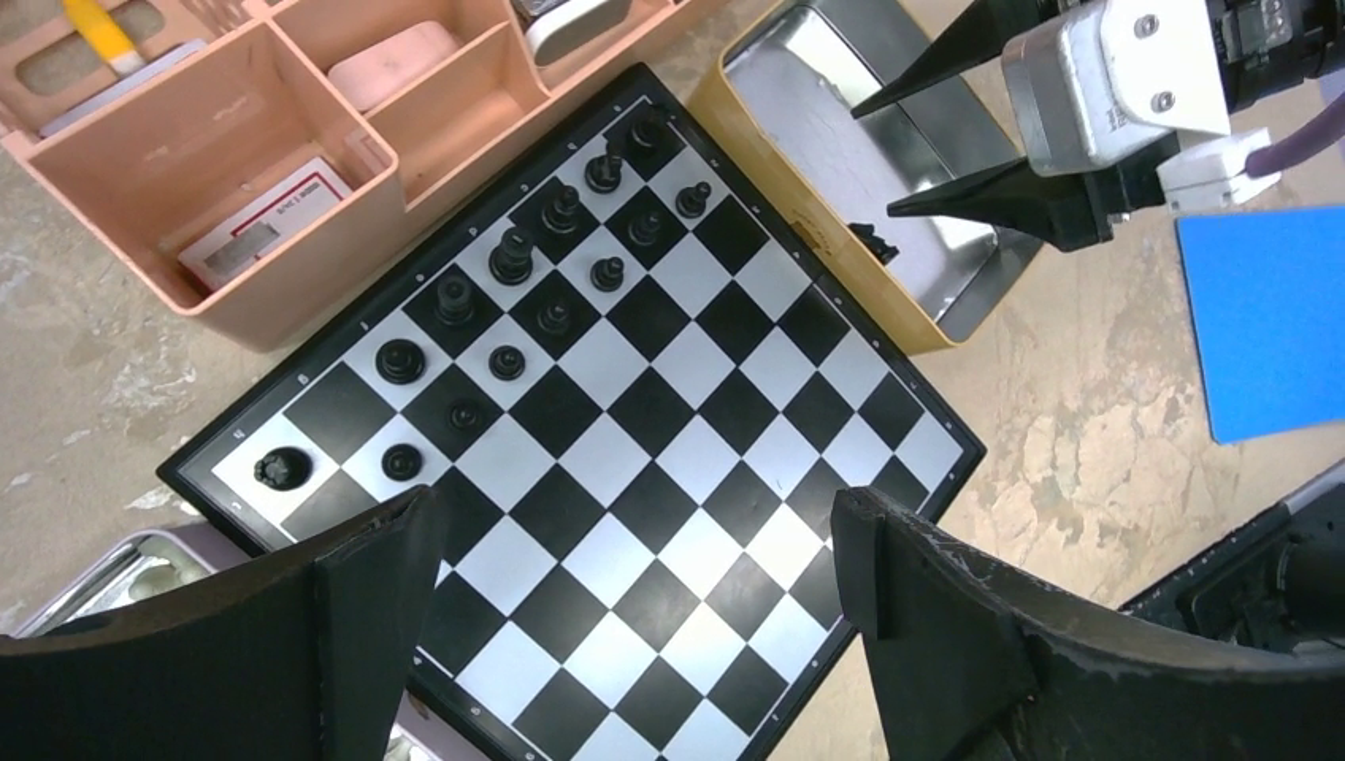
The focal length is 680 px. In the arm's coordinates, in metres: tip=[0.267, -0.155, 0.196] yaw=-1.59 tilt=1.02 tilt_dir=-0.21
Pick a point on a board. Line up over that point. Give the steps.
Board: at (636, 634)
Going straight down, the gripper lands at: (549, 496)
Error right in the picture: about 0.042 m
Error up in the picture: about -0.062 m
Picture right, in the arm's axes = (cos(yaw), sin(yaw)) = (cos(-1.59), sin(-1.59)) = (-0.019, -1.000)
Picture up, in the arm's axes = (-sin(yaw), cos(yaw)) = (1.000, -0.019)
Move = error right * picture right + error up * picture up = 0.042 * (-0.019, -1.000) + (-0.062) * (1.000, -0.019) = (-0.063, -0.041) m
Goal = tip + move = (0.267, -0.155) + (-0.063, -0.041) = (0.204, -0.196) m
Length of the move = sqrt((-0.063)^2 + (-0.041)^2) = 0.075 m
Lined up already (within 0.02 m)? 0.075 >= 0.02, so no
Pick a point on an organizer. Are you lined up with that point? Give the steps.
Organizer: at (175, 154)
Going straight down, the gripper lands at: (549, 496)
Error right in the picture: about -0.142 m
Error up in the picture: about 0.119 m
Picture right, in the arm's axes = (cos(yaw), sin(yaw)) = (cos(-1.59), sin(-1.59)) = (-0.019, -1.000)
Picture up, in the arm's axes = (-sin(yaw), cos(yaw)) = (1.000, -0.019)
Move = error right * picture right + error up * picture up = -0.142 * (-0.019, -1.000) + 0.119 * (1.000, -0.019) = (0.122, 0.140) m
Goal = tip + move = (0.267, -0.155) + (0.122, 0.140) = (0.389, -0.015) m
Length of the move = sqrt(0.122^2 + 0.140^2) = 0.186 m
Lined up (within 0.02 m)? 0.186 >= 0.02, so no
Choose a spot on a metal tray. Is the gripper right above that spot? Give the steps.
Metal tray: at (828, 48)
Going straight down, the gripper lands at: (549, 496)
Error right in the picture: about 0.149 m
Error up in the picture: about 0.256 m
Picture right, in the arm's axes = (cos(yaw), sin(yaw)) = (cos(-1.59), sin(-1.59)) = (-0.019, -1.000)
Picture up, in the arm's axes = (-sin(yaw), cos(yaw)) = (1.000, -0.019)
Move = error right * picture right + error up * picture up = 0.149 * (-0.019, -1.000) + 0.256 * (1.000, -0.019) = (0.253, -0.154) m
Goal = tip + move = (0.267, -0.155) + (0.253, -0.154) = (0.520, -0.309) m
Length of the move = sqrt(0.253^2 + (-0.154)^2) = 0.296 m
Lined up (within 0.02 m)? 0.296 >= 0.02, so no
